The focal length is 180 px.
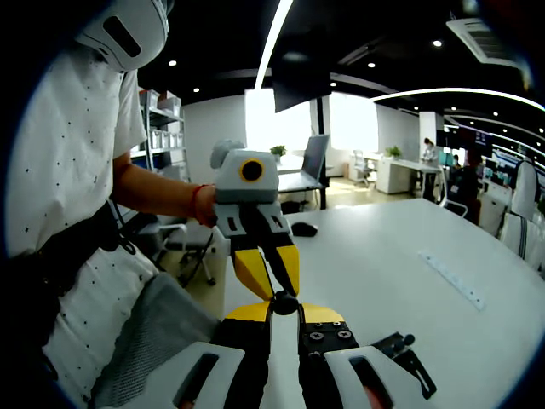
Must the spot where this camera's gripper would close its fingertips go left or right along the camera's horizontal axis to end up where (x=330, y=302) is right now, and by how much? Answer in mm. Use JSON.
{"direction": "right", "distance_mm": 102}

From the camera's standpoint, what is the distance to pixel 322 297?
36.8 cm

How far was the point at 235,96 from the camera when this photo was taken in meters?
3.432

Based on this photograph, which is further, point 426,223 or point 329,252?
point 426,223

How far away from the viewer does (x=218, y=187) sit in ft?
0.640

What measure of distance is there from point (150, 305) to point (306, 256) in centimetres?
41.8

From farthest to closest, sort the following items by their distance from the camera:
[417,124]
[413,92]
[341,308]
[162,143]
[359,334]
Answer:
1. [417,124]
2. [413,92]
3. [162,143]
4. [341,308]
5. [359,334]

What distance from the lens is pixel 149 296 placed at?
0.678 feet

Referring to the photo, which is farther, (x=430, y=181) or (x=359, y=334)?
(x=430, y=181)

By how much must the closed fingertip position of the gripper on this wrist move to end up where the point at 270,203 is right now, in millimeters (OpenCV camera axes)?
(-18, -81, 103)

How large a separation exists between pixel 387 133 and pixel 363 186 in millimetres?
2168

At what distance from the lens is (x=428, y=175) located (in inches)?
114.86

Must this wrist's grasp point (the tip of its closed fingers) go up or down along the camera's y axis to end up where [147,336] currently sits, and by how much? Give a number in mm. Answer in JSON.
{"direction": "down", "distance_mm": 111}

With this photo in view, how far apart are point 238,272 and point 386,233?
0.613 metres

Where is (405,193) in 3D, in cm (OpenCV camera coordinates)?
(292.1, -58.4, 351.6)

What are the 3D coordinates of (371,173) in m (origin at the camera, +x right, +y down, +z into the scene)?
(2.336, -1.172, 4.186)

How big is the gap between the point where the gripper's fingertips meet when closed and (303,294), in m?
0.283

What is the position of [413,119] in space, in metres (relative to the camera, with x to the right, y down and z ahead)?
(4.510, -3.384, 4.278)

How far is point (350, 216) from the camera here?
2.479ft

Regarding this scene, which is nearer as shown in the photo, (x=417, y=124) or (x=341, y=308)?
(x=341, y=308)

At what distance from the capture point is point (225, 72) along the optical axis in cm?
253.3

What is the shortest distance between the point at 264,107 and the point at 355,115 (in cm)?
254.3

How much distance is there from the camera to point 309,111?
3.855 meters

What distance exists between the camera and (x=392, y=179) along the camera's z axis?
3.392 m

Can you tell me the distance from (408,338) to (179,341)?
0.362 m

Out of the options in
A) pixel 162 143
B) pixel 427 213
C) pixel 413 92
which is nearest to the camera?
pixel 427 213

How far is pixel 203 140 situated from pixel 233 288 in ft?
13.776
